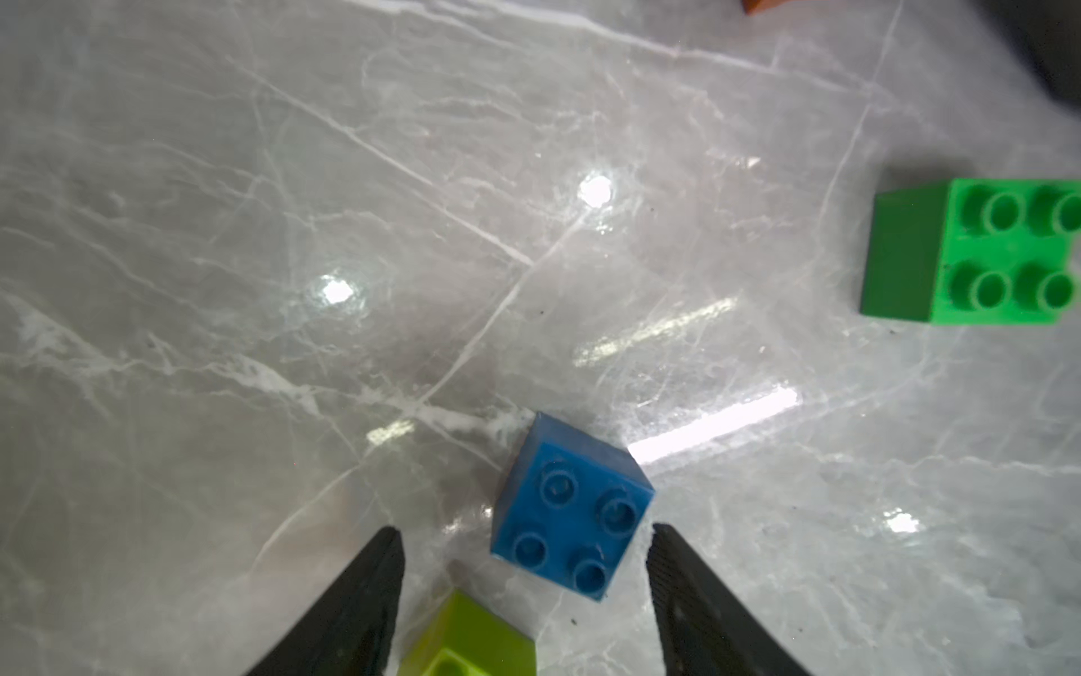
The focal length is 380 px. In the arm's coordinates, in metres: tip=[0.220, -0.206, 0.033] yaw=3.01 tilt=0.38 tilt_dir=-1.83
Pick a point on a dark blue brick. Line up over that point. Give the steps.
Dark blue brick: at (570, 521)
Going straight down, the gripper lands at: (529, 546)
Gap right in the picture ≈ 0.010 m
Gap up in the picture ≈ 0.006 m
Picture right, in the arm's axes = (cos(yaw), sin(yaw)) = (cos(3.01), sin(3.01)) = (-0.991, 0.131)
Picture up, in the arm's axes = (-sin(yaw), cos(yaw)) = (-0.131, -0.991)
Move = gap right * picture right + gap up * picture up = 0.010 * (-0.991, 0.131) + 0.006 * (-0.131, -0.991) = (-0.011, -0.005) m
New position = tip + move = (0.220, -0.206) + (-0.011, -0.005) = (0.209, -0.211) m
Distance to move = sqrt((-0.011)^2 + (-0.005)^2) = 0.012 m
Already lined up (within 0.02 m)? 0.012 < 0.02, so yes
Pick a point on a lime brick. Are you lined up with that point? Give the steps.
Lime brick: at (468, 638)
Going straight down, the gripper lands at: (529, 546)
Gap right in the picture ≈ -0.016 m
Gap up in the picture ≈ -0.029 m
Picture right, in the arm's axes = (cos(yaw), sin(yaw)) = (cos(3.01), sin(3.01)) = (-0.991, 0.131)
Picture up, in the arm's axes = (-sin(yaw), cos(yaw)) = (-0.131, -0.991)
Move = gap right * picture right + gap up * picture up = -0.016 * (-0.991, 0.131) + (-0.029) * (-0.131, -0.991) = (0.020, 0.027) m
New position = tip + move = (0.220, -0.206) + (0.020, 0.027) = (0.240, -0.179) m
Distance to move = sqrt(0.020^2 + 0.027^2) = 0.034 m
Lined up (within 0.02 m)? 0.034 >= 0.02, so no
